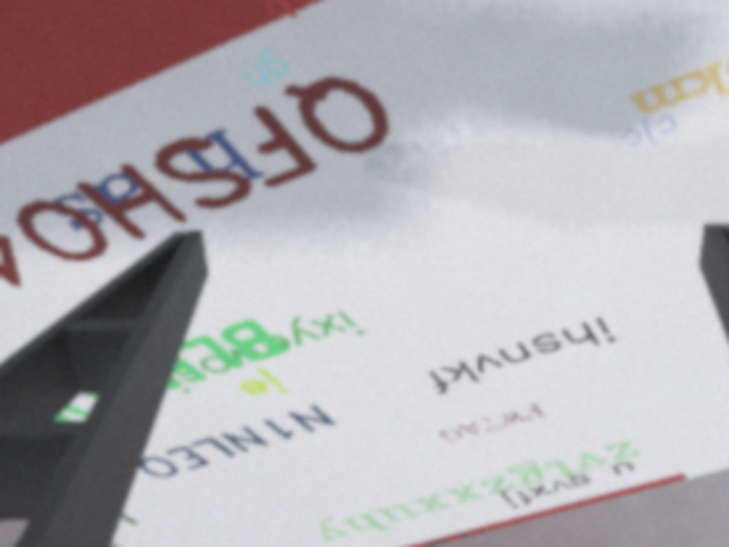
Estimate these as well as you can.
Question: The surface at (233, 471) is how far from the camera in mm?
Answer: Approximately 215 mm

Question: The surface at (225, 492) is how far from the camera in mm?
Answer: Approximately 223 mm

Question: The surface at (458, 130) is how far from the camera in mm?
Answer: Approximately 136 mm

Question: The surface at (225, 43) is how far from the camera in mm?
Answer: Approximately 125 mm

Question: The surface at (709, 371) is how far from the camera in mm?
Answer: Approximately 184 mm

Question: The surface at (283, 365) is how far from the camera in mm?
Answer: Approximately 183 mm

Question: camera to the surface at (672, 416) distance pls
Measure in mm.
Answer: Approximately 197 mm

